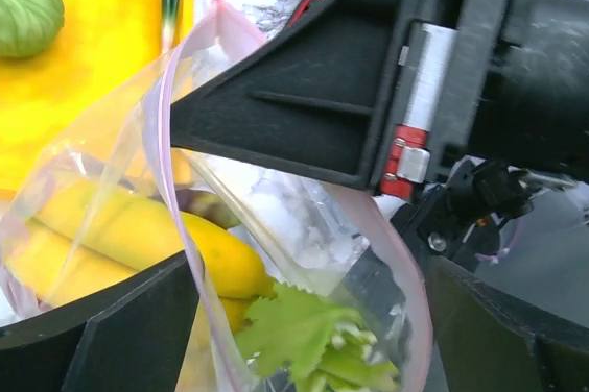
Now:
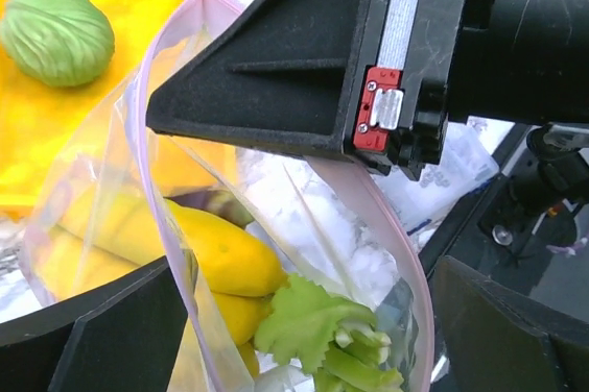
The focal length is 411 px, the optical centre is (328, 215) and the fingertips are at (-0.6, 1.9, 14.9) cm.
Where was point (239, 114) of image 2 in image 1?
[260, 138]
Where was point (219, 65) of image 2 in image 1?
[240, 88]
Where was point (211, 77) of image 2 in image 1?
[231, 100]
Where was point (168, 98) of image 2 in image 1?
[186, 115]
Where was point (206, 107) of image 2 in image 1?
[225, 128]
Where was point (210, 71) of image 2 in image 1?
[230, 93]
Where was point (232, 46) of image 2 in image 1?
[253, 72]
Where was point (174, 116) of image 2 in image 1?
[192, 133]
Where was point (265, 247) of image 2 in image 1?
[252, 251]
